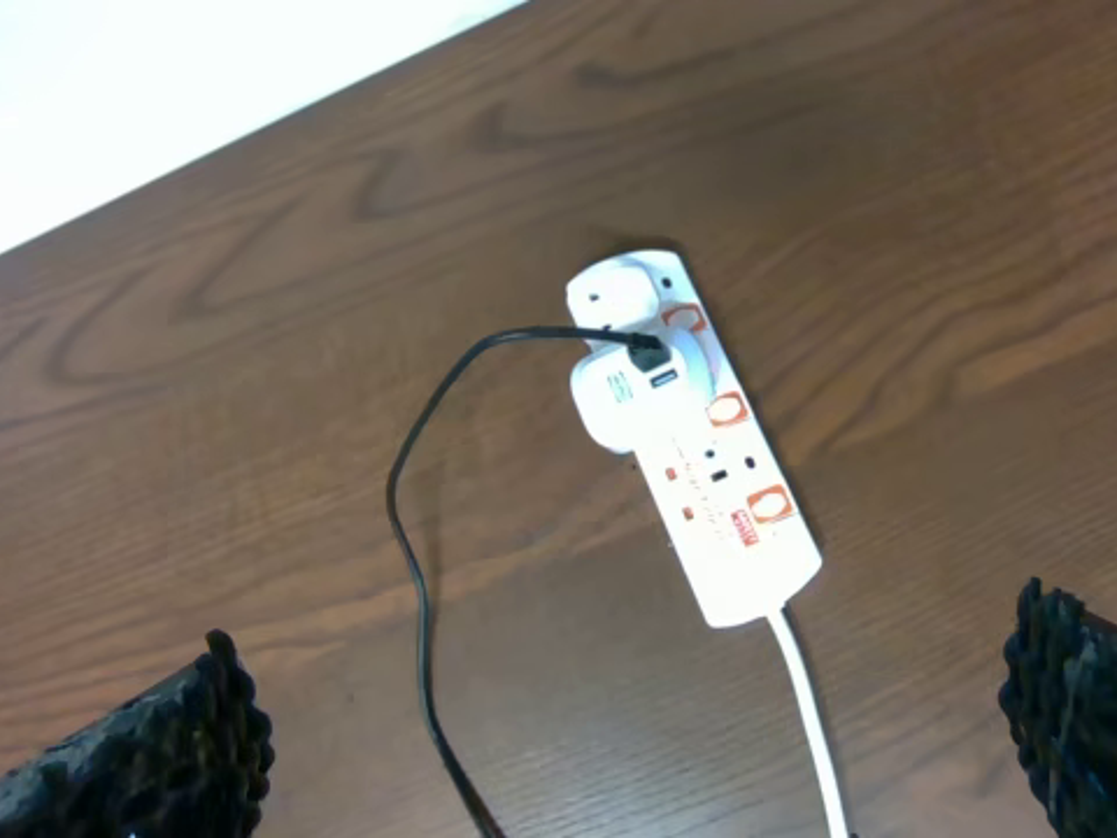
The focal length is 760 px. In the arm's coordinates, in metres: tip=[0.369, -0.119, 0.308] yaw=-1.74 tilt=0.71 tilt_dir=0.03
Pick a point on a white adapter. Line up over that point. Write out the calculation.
White adapter: pixel (664, 399)
Going straight down, the gripper lands at: (711, 636)
Offset right in the picture ≈ -0.018 m
Offset up in the picture ≈ 0.113 m
Picture right, in the arm's axes = (cos(yaw), sin(yaw)) = (cos(-1.74), sin(-1.74)) = (-0.168, -0.986)
Picture up, in the arm's axes = (-sin(yaw), cos(yaw)) = (0.986, -0.168)
Move = offset right × picture right + offset up × picture up = -0.018 × (-0.168, -0.986) + 0.113 × (0.986, -0.168) = (0.114, -0.001) m
Target = tip + move = (0.369, -0.119) + (0.114, -0.001) = (0.483, -0.120) m
Distance to move = √(0.114² + (-0.001)²) = 0.114 m
Lined up already (within 0.02 m)? 0.114 ≥ 0.02, so no
